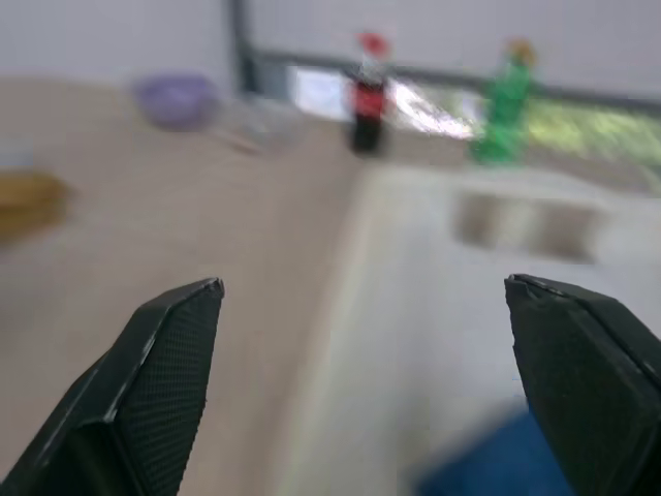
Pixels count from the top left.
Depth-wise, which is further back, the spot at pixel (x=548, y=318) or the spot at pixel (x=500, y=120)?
spot at pixel (x=500, y=120)
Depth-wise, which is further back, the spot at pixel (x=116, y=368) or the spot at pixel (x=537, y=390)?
spot at pixel (x=537, y=390)
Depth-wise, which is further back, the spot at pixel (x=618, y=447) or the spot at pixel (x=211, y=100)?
spot at pixel (x=211, y=100)
